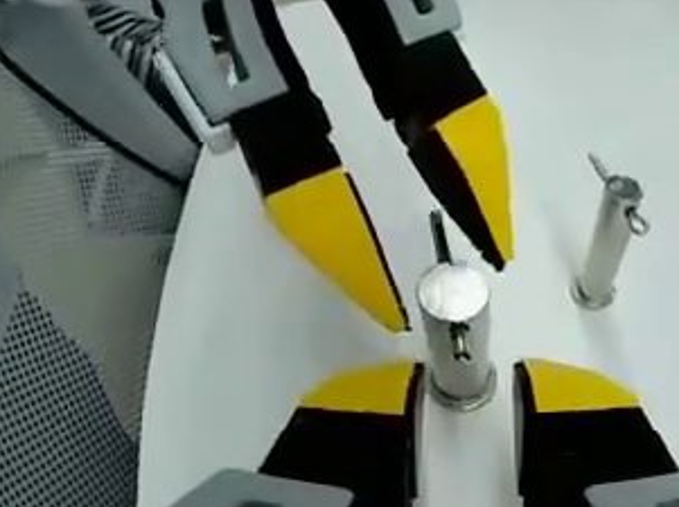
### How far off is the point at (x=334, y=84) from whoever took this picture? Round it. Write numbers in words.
thirteen inches

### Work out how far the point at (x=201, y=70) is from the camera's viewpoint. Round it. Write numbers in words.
four inches

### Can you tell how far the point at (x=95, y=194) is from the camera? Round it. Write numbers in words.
nine inches

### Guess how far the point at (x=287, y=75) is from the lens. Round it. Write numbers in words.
four inches

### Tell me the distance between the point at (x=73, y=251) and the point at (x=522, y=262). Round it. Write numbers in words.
nine inches

